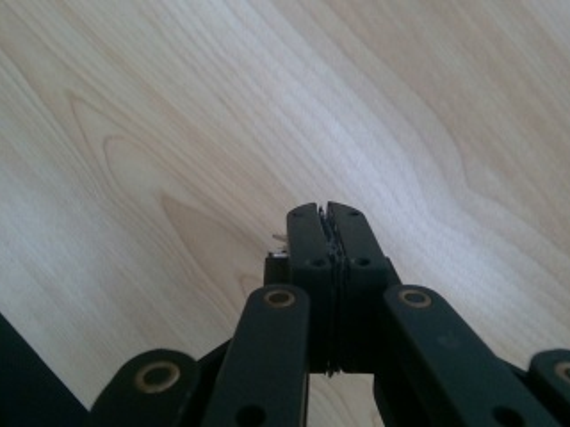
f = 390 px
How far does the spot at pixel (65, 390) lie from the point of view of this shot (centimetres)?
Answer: 20
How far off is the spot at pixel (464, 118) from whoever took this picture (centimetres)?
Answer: 20
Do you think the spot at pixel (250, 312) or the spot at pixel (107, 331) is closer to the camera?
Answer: spot at pixel (250, 312)
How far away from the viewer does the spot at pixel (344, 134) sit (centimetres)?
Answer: 20
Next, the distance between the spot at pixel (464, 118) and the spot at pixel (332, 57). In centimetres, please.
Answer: 8
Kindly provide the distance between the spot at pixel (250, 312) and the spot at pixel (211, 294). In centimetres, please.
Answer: 14
